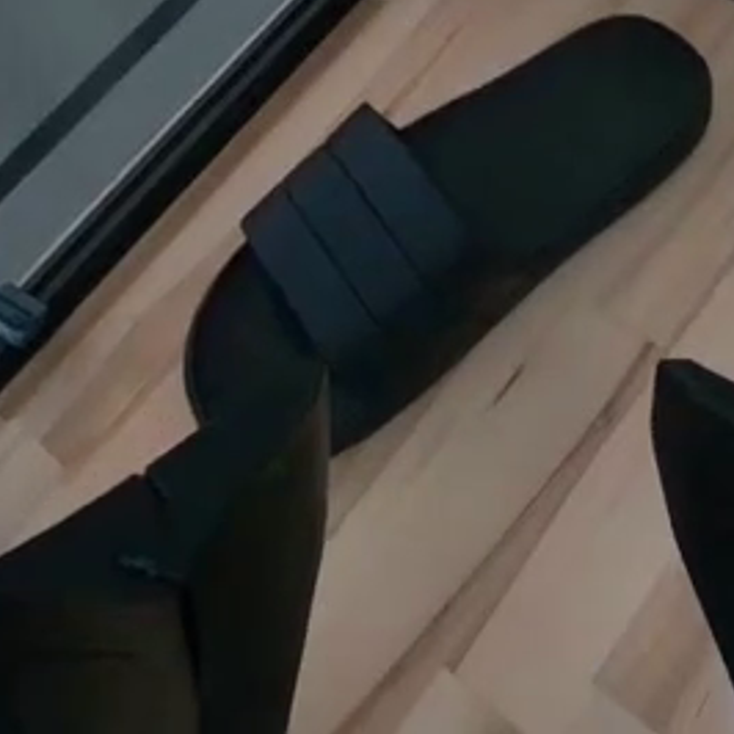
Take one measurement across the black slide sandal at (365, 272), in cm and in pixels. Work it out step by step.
Real span ~ 27.3 cm
Opposite edges: (200, 418), (649, 22)
Span in the image = sqrt((649 - 200)**2 + (418 - 22)**2) = 599 px
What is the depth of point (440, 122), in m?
0.42
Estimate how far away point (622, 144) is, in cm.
39.8
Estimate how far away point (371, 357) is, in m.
0.36
